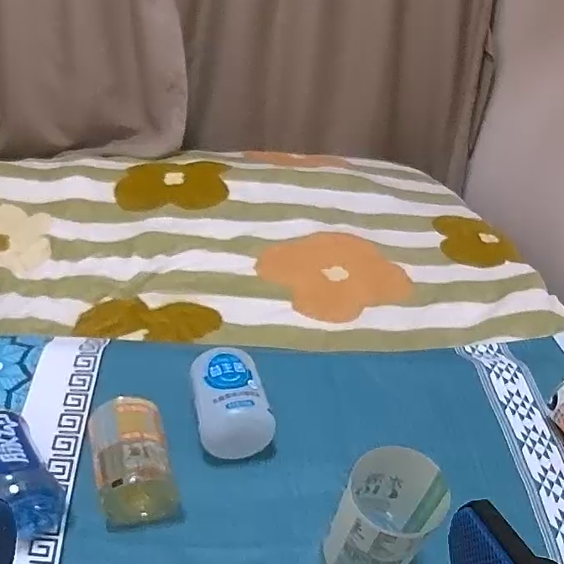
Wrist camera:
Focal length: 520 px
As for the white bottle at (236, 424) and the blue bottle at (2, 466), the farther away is the white bottle.
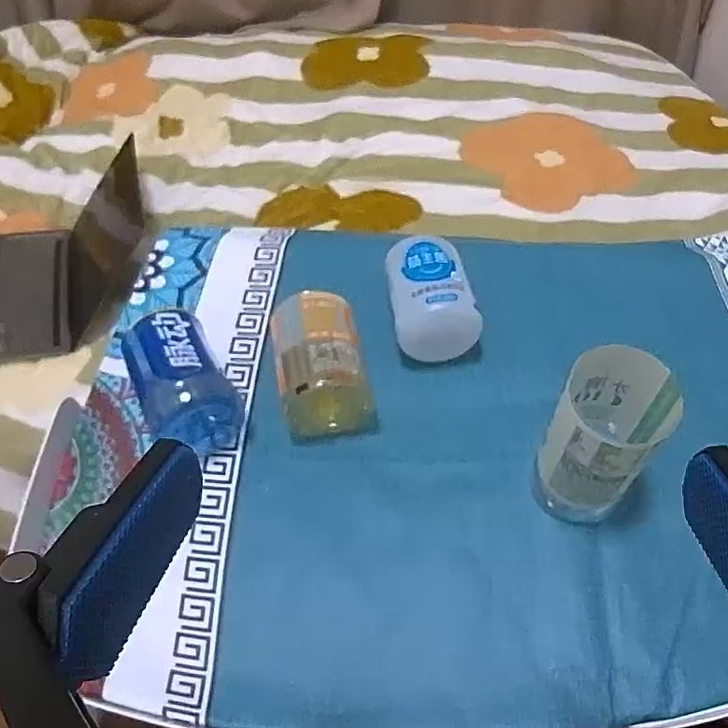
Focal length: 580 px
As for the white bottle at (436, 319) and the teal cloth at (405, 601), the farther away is the white bottle.
